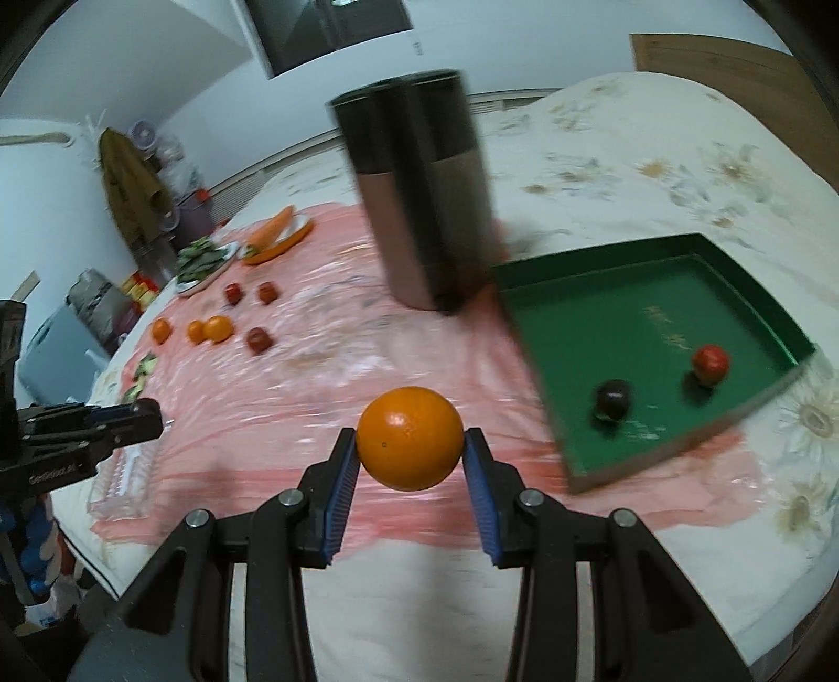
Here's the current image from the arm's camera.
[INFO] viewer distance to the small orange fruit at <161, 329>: 456 millimetres
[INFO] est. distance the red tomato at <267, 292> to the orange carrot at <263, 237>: 210 millimetres
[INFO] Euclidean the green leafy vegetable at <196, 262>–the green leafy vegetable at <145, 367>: 257 millimetres
